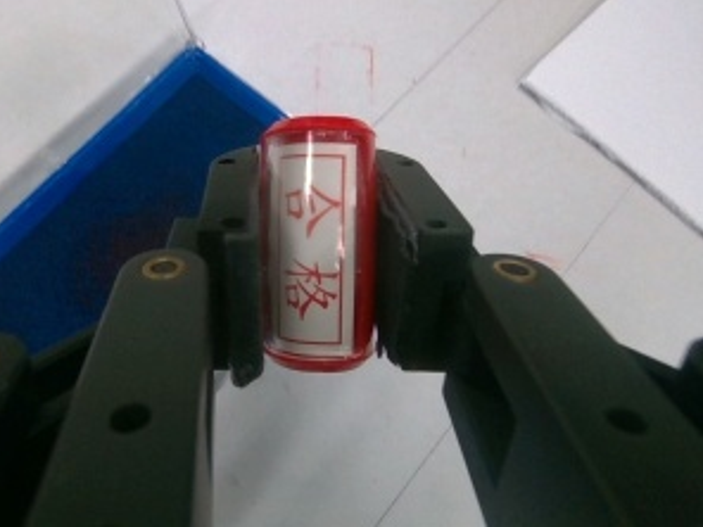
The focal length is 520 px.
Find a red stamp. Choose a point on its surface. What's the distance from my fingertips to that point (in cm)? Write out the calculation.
Where the fingertips would meet: pixel (298, 220), depth ≈ 10.8 cm
Red stamp: pixel (317, 252), depth ≈ 9.6 cm
Ahead = object depth - fingertip depth = 9.6 - 10.8 = -1.2 cm
Right of the fingertips ≈ 0.3 cm
Down from the fingertips ≈ 0.7 cm
Straight-line distance = sqrt(ahead^2 + right^2 + down^2) = sqrt((-1.2)^2 + 0.3^2 + 0.7^2) = 1.4 cm
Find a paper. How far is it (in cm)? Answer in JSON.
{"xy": [673, 100], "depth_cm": 21.7}
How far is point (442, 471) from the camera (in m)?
0.171
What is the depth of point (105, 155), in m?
0.177
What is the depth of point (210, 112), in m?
0.185
